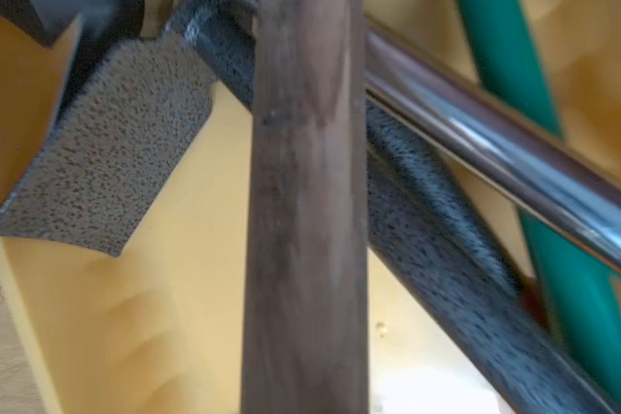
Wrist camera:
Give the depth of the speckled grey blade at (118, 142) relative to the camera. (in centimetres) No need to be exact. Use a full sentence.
The speckled grey blade at (118, 142) lies at roughly 19 centimeters from the camera.
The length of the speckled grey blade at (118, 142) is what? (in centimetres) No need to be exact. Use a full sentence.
Judging from the image, the speckled grey blade at (118, 142) is about 10 centimeters long.
